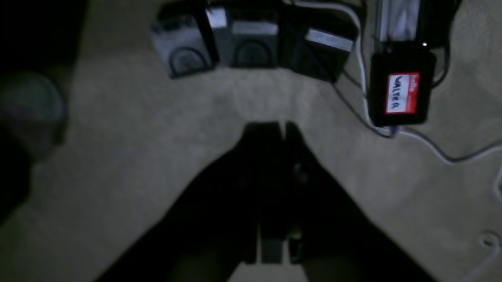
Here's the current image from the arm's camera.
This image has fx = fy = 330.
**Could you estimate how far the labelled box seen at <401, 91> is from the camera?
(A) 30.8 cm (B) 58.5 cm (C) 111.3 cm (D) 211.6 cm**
B

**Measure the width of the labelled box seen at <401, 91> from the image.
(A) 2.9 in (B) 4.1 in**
B

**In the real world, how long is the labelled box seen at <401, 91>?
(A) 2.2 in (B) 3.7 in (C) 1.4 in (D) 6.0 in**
D

